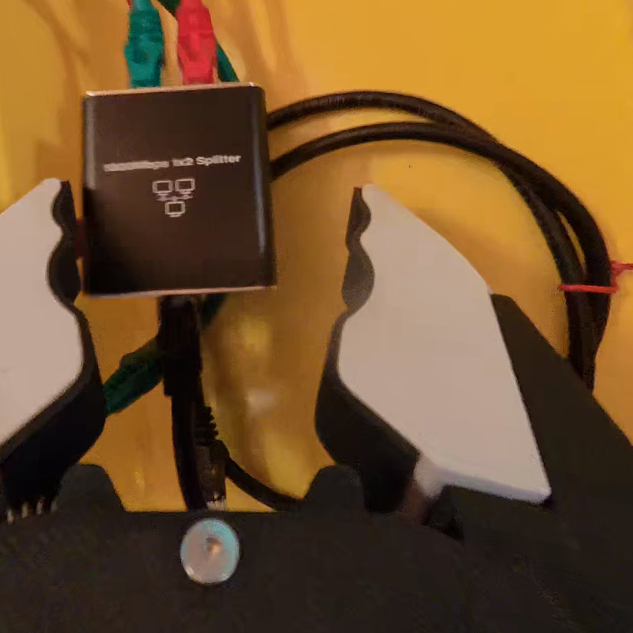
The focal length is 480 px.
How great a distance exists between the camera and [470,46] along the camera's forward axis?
152mm

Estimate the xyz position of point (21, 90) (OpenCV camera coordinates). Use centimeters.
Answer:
(-10.1, -7.7, 14.0)

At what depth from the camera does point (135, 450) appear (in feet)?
0.615

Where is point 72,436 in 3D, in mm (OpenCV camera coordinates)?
(-36, 17, 70)

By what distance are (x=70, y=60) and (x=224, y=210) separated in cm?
10.8

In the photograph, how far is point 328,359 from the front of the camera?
0.080 m

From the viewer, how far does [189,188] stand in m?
0.118

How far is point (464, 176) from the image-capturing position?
16.1 cm

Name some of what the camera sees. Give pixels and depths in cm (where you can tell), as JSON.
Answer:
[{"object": "bundled black cable", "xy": [517, 181]}, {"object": "red cord", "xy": [195, 33]}, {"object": "small black switch box", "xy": [176, 193], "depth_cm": 11.8}, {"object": "black cord", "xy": [182, 343]}, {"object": "green cord", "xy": [143, 37]}]

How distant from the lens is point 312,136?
6.47 inches

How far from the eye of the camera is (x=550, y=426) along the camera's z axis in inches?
3.07

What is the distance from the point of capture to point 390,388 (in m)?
0.078

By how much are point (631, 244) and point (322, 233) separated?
3.48 inches
